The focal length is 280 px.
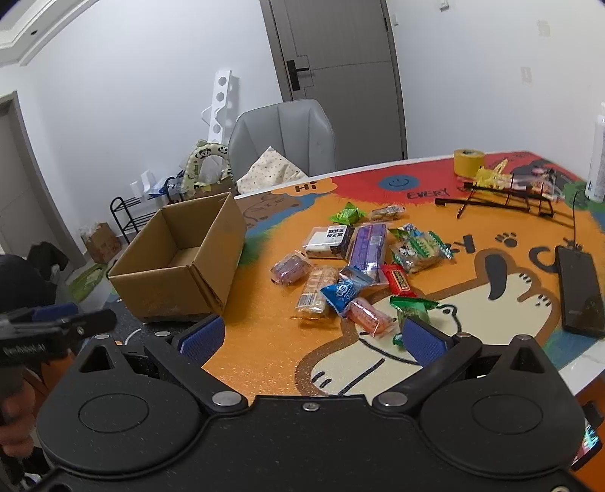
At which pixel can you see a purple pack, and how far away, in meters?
(368,242), 0.397 meters

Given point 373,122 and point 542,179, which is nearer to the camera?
point 542,179

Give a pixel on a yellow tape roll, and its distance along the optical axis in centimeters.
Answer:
[469,161], 54.8 centimeters

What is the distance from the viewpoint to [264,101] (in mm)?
1820

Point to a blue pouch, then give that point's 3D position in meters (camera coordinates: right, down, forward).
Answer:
(342, 291), at (0.036, 0.047, 0.321)

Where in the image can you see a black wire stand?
[503,199]

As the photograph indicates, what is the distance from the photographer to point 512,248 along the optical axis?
358mm

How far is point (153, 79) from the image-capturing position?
1606mm

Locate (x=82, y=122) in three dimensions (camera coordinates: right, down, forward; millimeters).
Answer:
(-1971, -1101, 1665)

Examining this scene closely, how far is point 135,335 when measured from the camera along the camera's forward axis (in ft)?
1.200

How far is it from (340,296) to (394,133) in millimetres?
2040

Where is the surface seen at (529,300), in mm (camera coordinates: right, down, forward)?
(279, 64, 278)

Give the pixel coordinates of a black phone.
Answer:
(580, 291)

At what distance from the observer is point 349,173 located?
2.275 feet

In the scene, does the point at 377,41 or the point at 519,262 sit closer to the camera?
the point at 519,262

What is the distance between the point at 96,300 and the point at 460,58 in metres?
2.775

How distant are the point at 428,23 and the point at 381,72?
0.710 metres

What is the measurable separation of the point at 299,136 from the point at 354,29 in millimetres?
1185

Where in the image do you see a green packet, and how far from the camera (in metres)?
(411, 307), 0.275 metres

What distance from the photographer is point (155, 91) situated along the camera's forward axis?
65.28 inches

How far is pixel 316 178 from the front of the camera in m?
0.715

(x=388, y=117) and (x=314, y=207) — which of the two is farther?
(x=388, y=117)

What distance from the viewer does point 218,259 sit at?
373 millimetres
